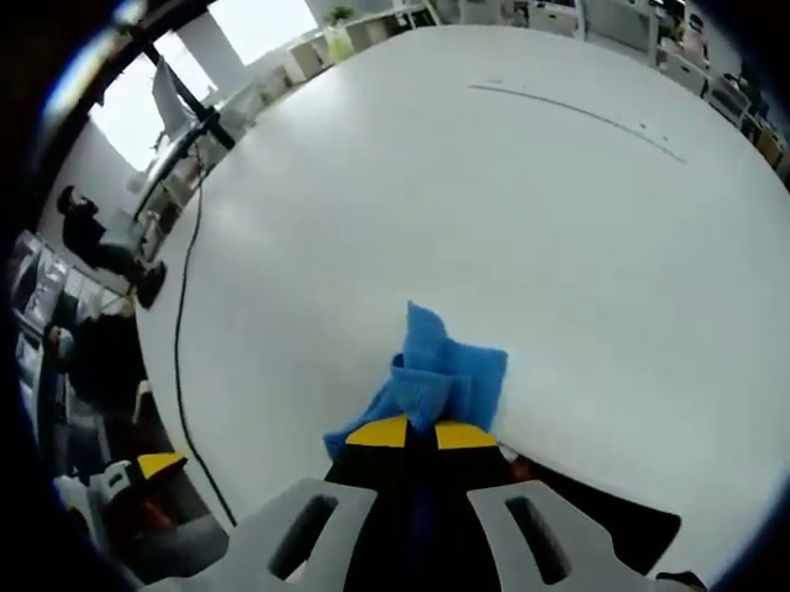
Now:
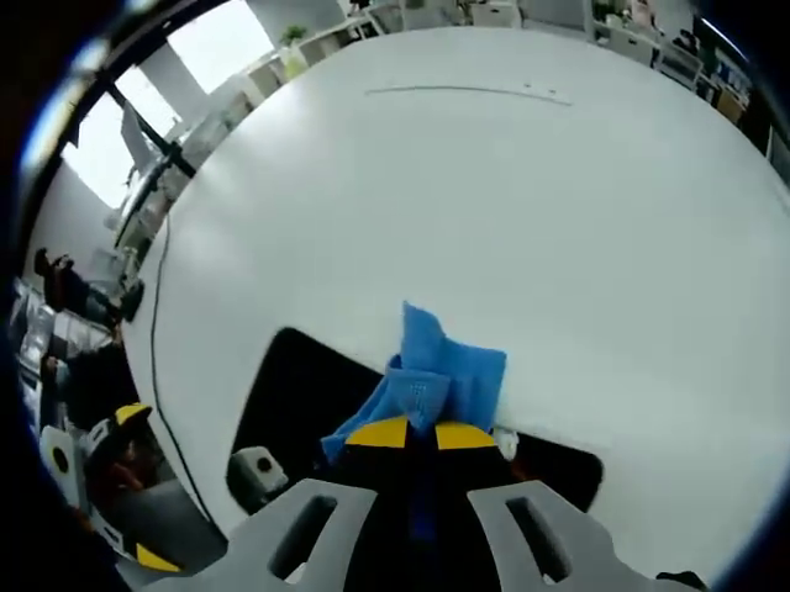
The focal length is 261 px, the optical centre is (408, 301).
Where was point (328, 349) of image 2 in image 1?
hidden
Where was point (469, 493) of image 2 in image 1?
on the gripper
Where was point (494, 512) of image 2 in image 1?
on the gripper
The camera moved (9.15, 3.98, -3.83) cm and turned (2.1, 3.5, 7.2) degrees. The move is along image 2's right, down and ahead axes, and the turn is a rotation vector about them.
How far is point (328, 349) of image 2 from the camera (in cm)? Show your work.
Match in image 1: hidden, so can't triangulate
Estimated depth ≈ 16.0 cm
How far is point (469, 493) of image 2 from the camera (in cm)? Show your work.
Match in image 1: it moves with the camera, so can't triangulate
Estimated depth ≈ 5.8 cm
